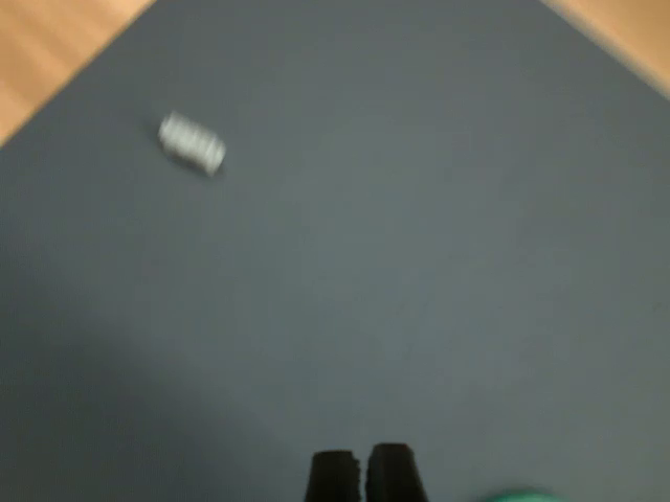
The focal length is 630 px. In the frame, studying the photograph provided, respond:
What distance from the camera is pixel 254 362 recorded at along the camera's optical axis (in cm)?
30.2

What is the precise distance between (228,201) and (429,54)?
13.1 cm

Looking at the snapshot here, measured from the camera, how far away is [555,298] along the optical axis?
31.7cm

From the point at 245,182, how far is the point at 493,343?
14.6cm

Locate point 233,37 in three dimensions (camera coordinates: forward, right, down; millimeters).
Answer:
(331, -53, -111)

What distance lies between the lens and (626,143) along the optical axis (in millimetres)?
334

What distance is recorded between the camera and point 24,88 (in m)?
0.32

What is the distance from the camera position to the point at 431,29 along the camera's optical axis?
1.114ft

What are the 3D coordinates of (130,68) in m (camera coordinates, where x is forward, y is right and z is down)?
(0.323, -0.104, -0.093)

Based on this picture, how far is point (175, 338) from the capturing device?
0.30 metres

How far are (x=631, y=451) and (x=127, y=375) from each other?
24.1cm

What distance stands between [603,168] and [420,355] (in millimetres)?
136

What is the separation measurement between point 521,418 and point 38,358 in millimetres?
229

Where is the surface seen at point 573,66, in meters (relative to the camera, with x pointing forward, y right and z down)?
(0.341, 0.125, -0.099)

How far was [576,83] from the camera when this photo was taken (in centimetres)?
33.9

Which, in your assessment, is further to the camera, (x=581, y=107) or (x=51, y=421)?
(x=581, y=107)

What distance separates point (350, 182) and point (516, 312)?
105 millimetres

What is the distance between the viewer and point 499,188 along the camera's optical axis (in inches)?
12.81

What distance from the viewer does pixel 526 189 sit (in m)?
0.33
